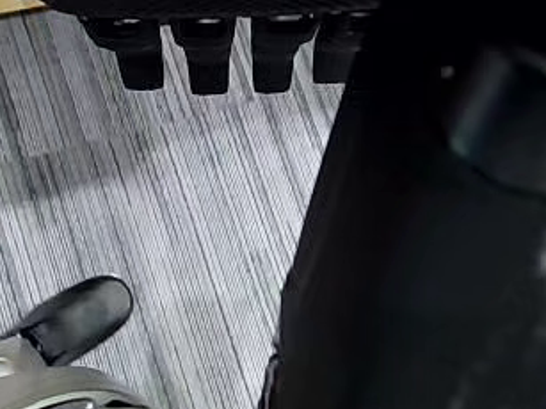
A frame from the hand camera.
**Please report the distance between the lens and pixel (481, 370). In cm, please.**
5.7cm, roughly.

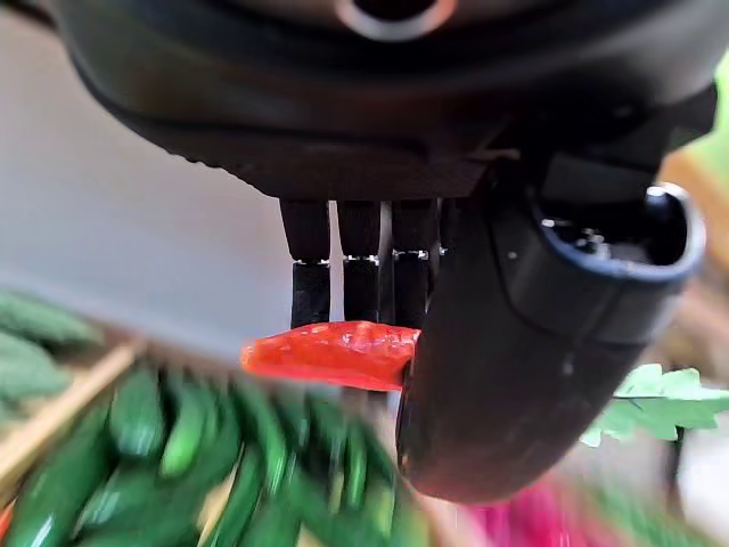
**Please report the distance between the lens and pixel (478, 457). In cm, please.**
7.3cm, roughly.

